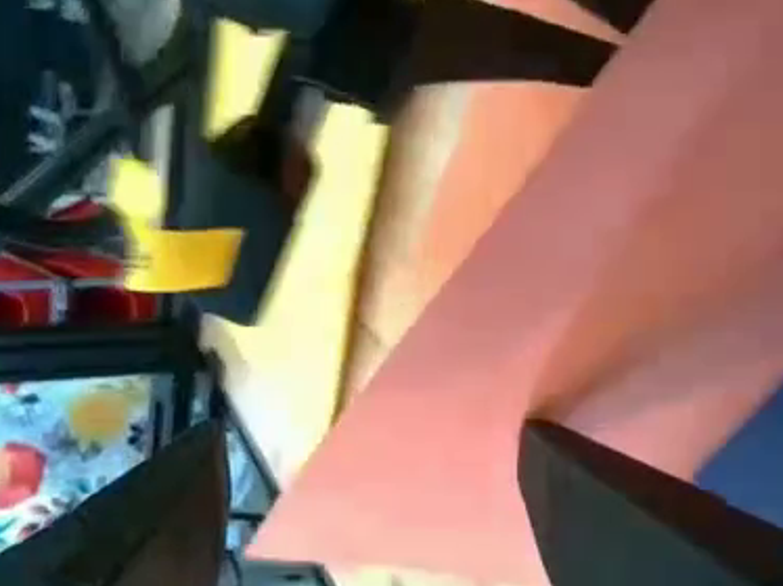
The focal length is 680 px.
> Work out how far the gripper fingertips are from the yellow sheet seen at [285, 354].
269 millimeters.
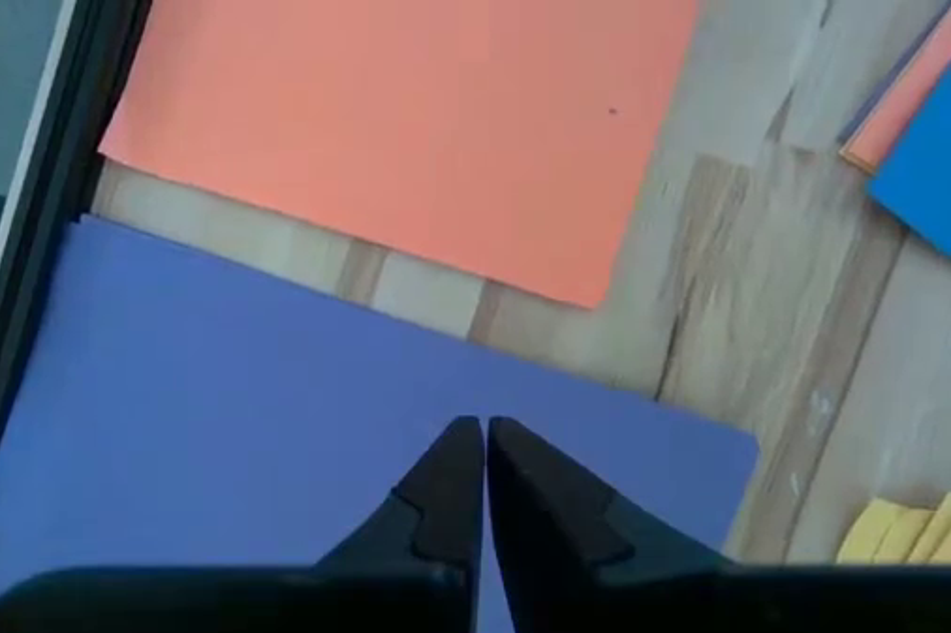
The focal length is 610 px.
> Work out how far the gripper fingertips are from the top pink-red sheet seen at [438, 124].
186 millimeters.
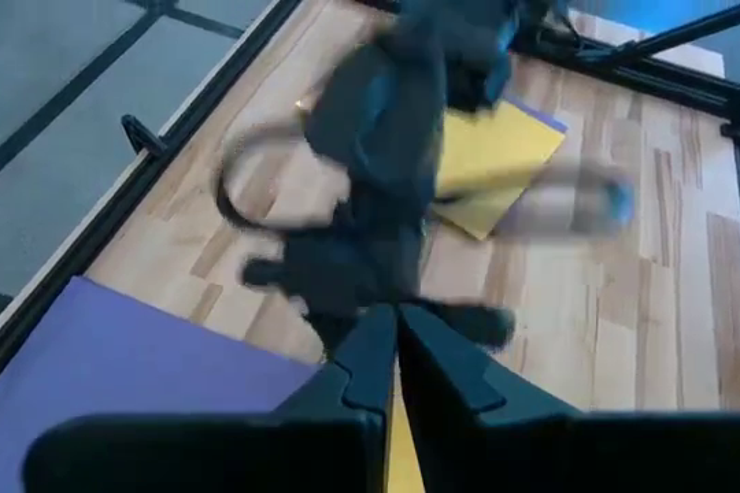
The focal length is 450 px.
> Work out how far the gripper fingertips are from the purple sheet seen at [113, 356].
414 millimeters.
